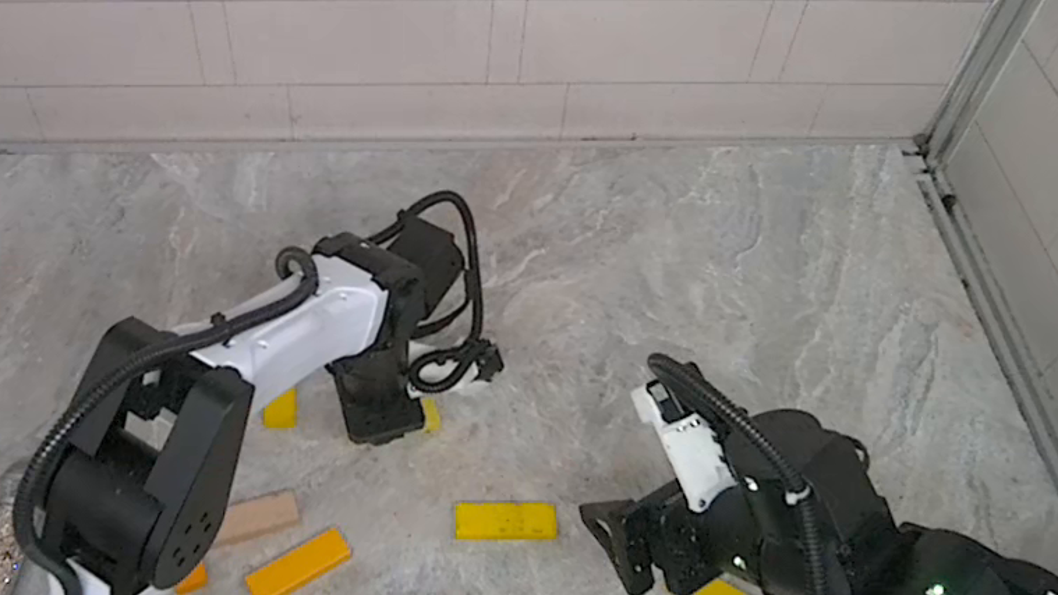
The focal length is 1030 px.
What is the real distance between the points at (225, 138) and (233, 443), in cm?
73.0
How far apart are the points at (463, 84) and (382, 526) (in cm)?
52.4
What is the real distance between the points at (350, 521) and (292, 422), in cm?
11.2
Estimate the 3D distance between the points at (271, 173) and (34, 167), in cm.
28.1
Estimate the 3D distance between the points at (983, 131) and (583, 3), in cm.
49.5
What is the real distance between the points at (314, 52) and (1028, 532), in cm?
85.0
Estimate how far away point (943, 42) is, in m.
1.15
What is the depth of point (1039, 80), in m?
1.07
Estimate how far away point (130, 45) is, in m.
1.15
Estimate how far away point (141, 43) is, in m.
1.15
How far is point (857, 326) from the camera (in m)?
1.07
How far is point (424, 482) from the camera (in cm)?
94.8
